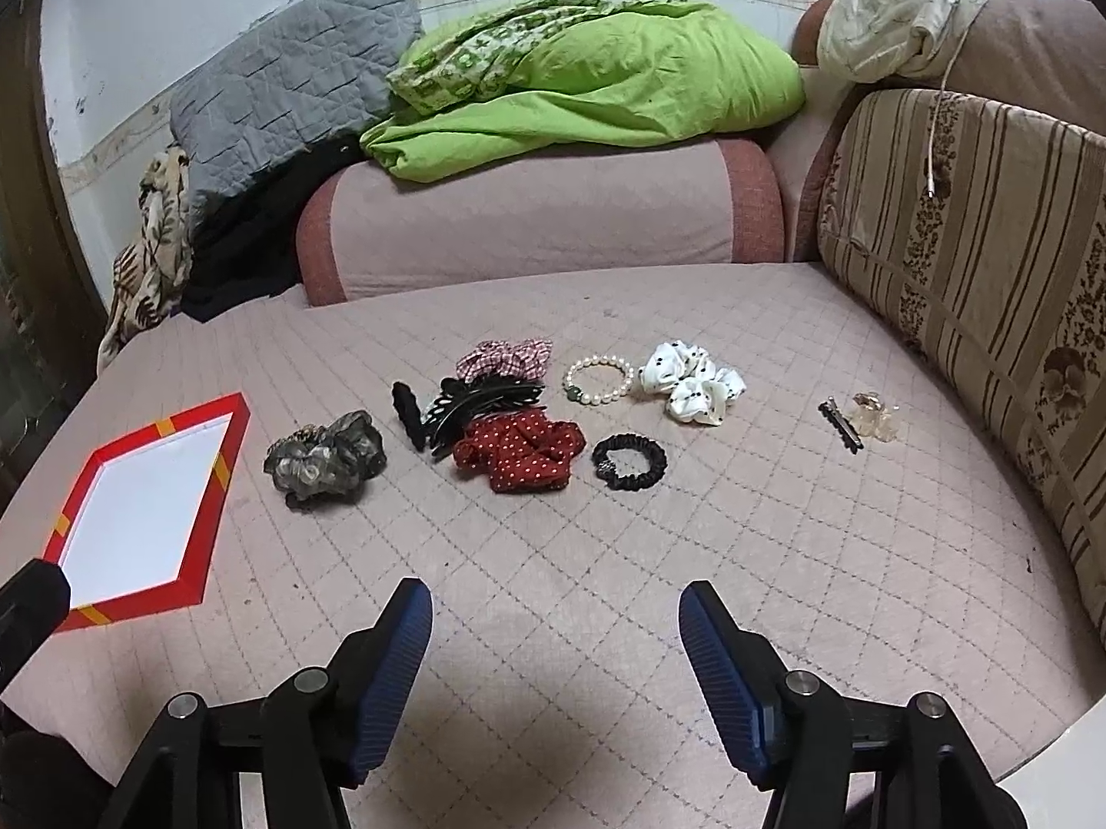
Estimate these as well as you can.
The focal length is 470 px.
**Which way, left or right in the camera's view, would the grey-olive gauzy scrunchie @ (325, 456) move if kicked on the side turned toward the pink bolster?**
left

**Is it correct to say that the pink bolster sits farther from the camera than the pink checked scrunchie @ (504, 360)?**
yes

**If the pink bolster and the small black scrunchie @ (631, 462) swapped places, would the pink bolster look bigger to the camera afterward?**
yes

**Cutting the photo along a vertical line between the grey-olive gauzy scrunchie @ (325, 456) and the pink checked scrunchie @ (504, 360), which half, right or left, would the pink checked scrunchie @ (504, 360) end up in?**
right

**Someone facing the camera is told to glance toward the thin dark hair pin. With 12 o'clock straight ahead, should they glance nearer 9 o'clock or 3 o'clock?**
9 o'clock

